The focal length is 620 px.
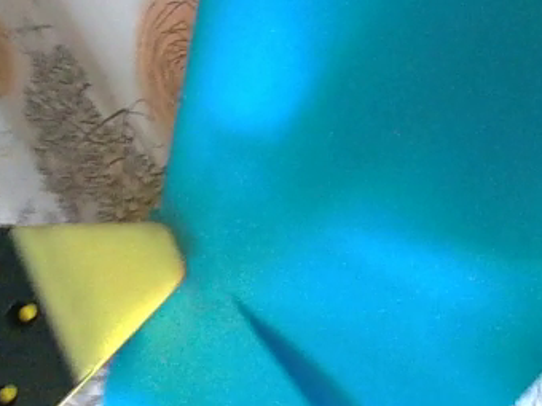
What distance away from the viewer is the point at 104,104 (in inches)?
6.91

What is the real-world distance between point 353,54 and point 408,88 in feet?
0.04

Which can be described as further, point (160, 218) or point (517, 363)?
point (160, 218)

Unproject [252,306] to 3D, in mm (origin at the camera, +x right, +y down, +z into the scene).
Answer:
(-4, 24, 146)

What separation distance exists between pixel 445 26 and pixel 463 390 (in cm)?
6.4

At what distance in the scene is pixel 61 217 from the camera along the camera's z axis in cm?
21.2

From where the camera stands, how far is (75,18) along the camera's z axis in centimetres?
17.5

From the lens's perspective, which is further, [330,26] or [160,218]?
[160,218]

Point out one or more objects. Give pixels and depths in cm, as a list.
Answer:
- paper (435, 142): 10.3 cm

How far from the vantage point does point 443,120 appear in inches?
3.98

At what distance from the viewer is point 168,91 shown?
154 millimetres

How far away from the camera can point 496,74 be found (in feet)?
0.31

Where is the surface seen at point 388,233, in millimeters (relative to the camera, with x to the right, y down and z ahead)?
(21, 6, 114)

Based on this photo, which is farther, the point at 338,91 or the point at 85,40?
the point at 85,40

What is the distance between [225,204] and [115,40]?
56 millimetres

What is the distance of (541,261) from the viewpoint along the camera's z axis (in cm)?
9.6

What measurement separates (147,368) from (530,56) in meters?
0.14

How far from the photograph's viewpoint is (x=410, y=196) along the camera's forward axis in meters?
0.11
